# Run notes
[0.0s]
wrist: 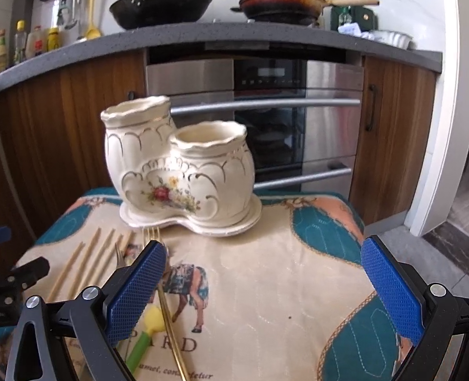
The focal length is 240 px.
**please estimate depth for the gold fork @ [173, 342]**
15.7 cm

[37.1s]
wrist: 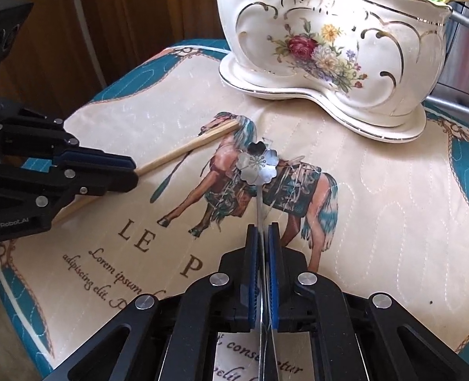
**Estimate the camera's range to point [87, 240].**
13.6 cm

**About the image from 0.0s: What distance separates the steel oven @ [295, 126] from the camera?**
60.6 cm

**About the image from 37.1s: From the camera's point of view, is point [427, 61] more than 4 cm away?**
Yes

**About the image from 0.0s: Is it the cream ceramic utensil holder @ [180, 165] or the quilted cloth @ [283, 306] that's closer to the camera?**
The quilted cloth

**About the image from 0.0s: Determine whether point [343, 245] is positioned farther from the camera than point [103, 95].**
No

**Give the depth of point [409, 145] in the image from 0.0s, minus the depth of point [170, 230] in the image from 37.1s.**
60.9 cm

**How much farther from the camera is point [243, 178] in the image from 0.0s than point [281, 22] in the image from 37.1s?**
12.3 cm

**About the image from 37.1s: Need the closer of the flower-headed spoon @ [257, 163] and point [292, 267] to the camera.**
Point [292, 267]

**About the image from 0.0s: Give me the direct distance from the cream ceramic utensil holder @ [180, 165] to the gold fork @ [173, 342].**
16.0 cm

